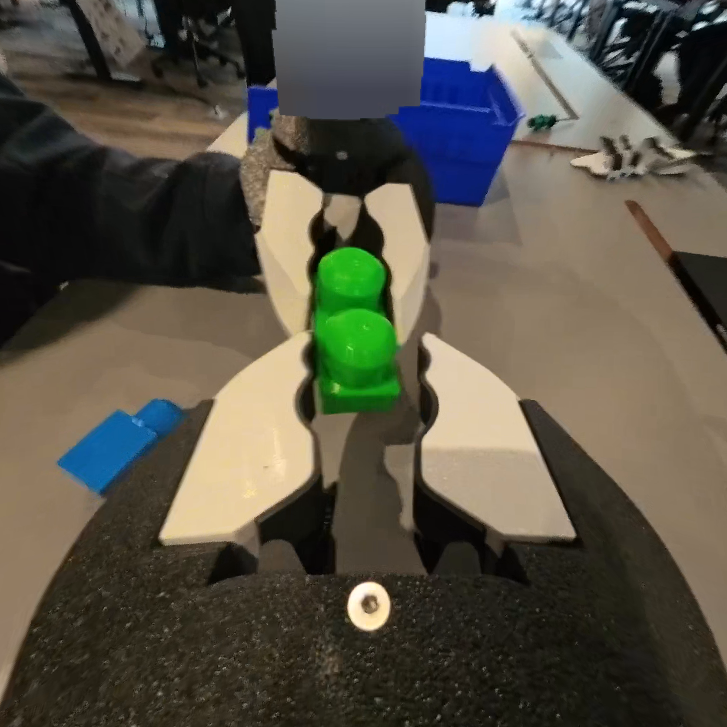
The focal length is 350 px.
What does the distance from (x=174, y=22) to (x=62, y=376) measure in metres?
3.939

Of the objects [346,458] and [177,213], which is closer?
[346,458]

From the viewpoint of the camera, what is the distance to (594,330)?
0.314 metres

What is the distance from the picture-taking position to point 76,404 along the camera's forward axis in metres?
0.238

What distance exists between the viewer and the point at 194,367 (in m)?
0.262

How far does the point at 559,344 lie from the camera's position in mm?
300

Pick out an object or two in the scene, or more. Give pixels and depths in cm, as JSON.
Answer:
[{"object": "blue block", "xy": [110, 448], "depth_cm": 18.8}, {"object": "blue bin", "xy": [458, 151], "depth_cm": 38.3}, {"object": "green block", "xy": [354, 358], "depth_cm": 12.0}]

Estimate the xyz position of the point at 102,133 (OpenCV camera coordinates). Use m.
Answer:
(-1.569, -1.384, 2.138)

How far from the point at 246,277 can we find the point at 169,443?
274 millimetres

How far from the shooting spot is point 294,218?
163 mm

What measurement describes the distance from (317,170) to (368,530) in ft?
0.651

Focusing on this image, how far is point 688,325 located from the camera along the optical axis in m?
0.325

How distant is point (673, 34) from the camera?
277.1 cm

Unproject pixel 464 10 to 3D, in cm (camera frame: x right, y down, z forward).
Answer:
(66.1, -230.6, 228.7)

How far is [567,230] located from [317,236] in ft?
1.226

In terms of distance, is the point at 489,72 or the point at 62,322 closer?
the point at 62,322

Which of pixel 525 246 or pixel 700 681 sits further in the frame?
pixel 525 246

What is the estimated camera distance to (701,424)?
0.257 m
